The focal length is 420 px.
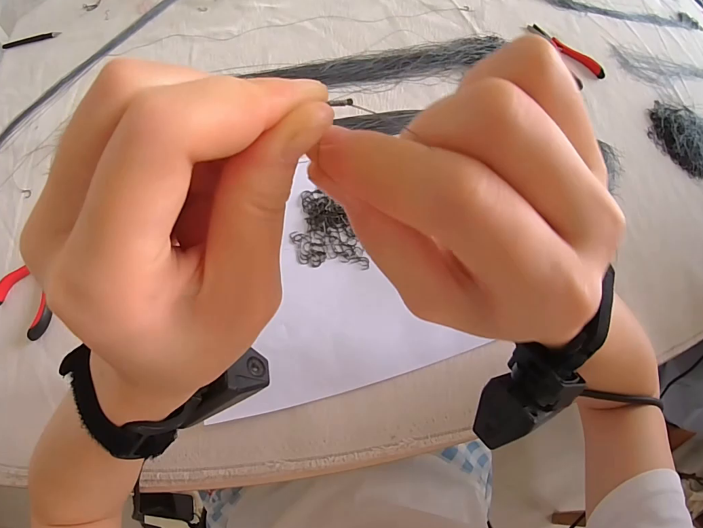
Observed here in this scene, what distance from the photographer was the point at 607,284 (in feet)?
0.598

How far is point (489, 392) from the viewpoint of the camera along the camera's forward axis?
191 mm

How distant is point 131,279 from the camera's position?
2.92 inches

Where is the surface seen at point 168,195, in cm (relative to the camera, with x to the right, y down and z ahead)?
(-3.4, -1.3, 7.2)

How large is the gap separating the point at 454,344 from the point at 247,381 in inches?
7.36

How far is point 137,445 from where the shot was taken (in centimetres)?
15.2

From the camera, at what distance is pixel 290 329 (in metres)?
0.319

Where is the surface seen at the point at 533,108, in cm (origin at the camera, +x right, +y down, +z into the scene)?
(4.3, -3.4, 8.3)

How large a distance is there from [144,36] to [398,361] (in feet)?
1.559

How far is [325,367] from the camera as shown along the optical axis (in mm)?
313

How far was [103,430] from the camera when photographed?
0.145 meters

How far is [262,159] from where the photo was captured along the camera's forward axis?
0.289 ft

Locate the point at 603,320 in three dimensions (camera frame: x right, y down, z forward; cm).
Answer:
(12.9, 2.7, 17.9)

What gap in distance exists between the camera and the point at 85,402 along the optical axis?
0.148 meters
